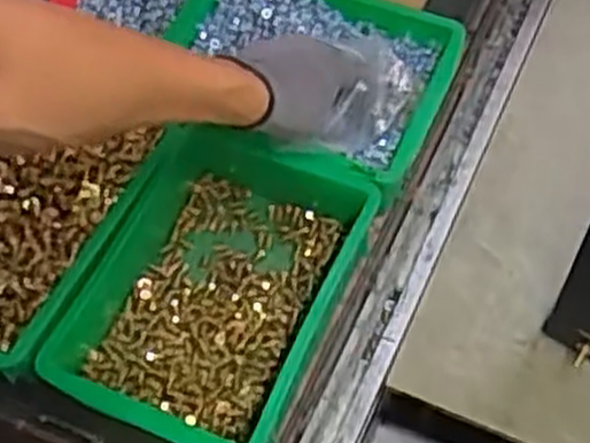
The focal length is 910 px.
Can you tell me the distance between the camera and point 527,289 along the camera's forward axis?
0.78 meters

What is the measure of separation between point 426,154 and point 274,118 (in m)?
0.20

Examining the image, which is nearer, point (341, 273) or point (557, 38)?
point (341, 273)

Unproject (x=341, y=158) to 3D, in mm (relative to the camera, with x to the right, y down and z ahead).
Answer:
(37, -50, 730)

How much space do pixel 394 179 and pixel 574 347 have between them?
19.3 centimetres

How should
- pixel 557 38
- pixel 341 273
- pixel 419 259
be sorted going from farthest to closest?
pixel 557 38
pixel 419 259
pixel 341 273

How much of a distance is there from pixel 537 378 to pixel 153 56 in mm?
395

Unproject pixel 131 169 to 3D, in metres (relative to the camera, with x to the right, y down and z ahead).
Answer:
(-0.133, -0.043, 0.752)

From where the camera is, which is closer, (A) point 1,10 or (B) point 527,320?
(A) point 1,10

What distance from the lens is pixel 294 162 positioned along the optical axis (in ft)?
2.42

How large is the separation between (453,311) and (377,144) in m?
0.15

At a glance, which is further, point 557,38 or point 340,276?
point 557,38

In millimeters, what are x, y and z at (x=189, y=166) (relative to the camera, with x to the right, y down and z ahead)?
(-89, -47, 786)

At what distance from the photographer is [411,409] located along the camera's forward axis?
76.6cm

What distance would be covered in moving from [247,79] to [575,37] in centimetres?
39.6

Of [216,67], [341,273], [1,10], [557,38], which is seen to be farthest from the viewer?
[557,38]

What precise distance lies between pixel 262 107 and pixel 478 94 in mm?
300

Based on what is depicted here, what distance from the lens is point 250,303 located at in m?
0.74

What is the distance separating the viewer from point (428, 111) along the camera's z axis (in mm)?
778

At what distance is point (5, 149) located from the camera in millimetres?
485

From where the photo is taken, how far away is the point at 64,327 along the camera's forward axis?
696mm

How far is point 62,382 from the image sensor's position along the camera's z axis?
25.84 inches

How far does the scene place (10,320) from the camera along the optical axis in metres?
0.69
